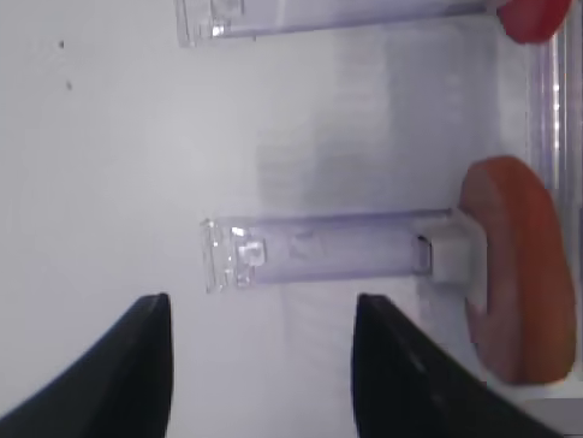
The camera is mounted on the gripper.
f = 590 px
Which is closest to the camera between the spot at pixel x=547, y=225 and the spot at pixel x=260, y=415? The spot at pixel x=547, y=225
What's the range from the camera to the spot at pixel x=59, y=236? Roughly 310 mm
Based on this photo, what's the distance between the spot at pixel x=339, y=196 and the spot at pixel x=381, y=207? Roughly 22 mm
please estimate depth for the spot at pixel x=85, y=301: Roughly 317 mm
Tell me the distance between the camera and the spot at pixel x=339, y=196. Roughly 301 mm
